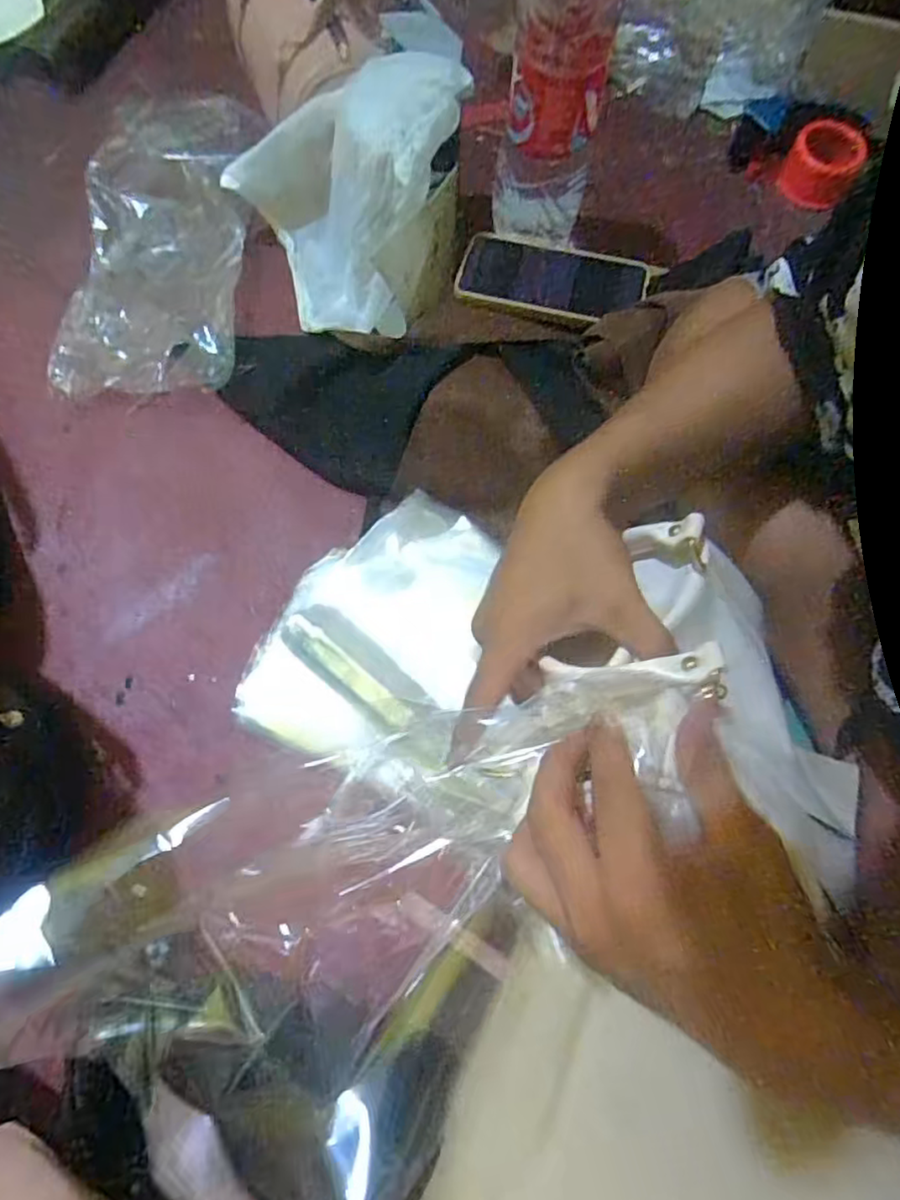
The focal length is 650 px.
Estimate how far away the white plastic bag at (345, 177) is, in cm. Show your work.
Endpoints: (389, 54), (389, 339)
Real size ≈ 25.3 cm
Size in the image = 339 - 54 = 285 px
Depth = focal length · real size / size in the image = 650 · 25.3 / 285 = 57.7 cm
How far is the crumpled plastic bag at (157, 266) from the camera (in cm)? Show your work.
Endpoints: (180, 96), (138, 396)
Real size ≈ 29.9 cm
Size in the image = √((180 - 138)² + (396 - 96)²) = 303 px
Depth = focal length · real size / size in the image = 650 · 29.9 / 303 = 64.1 cm
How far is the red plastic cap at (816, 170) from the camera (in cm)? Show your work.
Endpoints: (848, 121), (796, 207)
Real size ≈ 10.5 cm
Size in the image = √((848 - 796)² + (207 - 121)²) = 100 px
Depth = focal length · real size / size in the image = 650 · 10.5 / 100 = 68.2 cm
